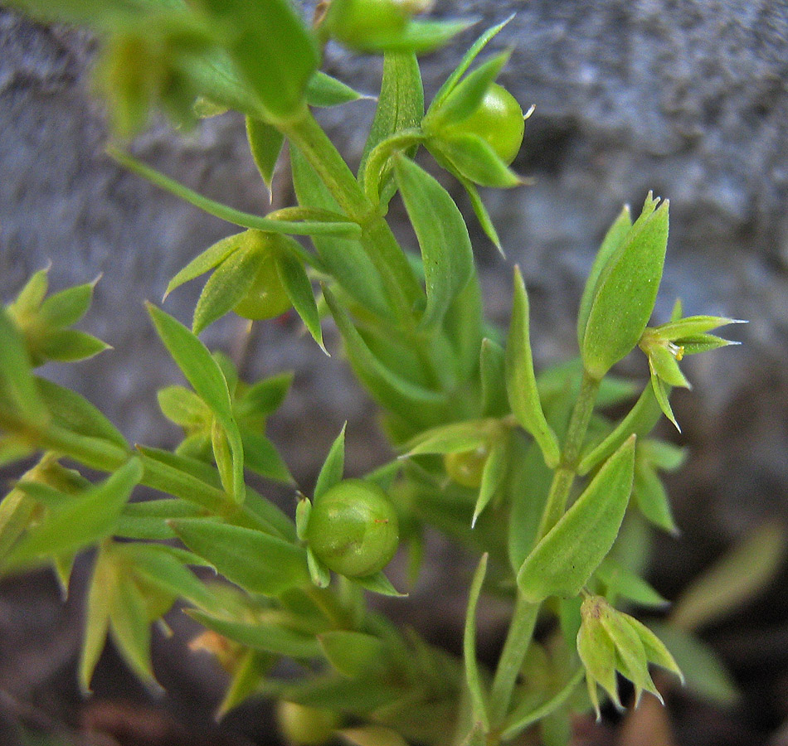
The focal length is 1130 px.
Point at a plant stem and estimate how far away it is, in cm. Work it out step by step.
Pixel: (547, 521)
Endpoints: (488, 743), (590, 377)
Span in the image = sqrt((590 - 488)^2 + (743 - 377)^2) = 380 px
Actual span: about 1.6 cm
Distance from the camera = focal length * actual span / span in the image = 1130 * 1.6 / 380 = 4.8 cm
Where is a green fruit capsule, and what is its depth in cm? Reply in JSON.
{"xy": [353, 529], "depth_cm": 4.4}
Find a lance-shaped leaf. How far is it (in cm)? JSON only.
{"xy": [239, 215], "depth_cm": 4.0}
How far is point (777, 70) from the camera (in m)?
0.061
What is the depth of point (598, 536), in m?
0.044
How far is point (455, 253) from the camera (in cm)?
4.7
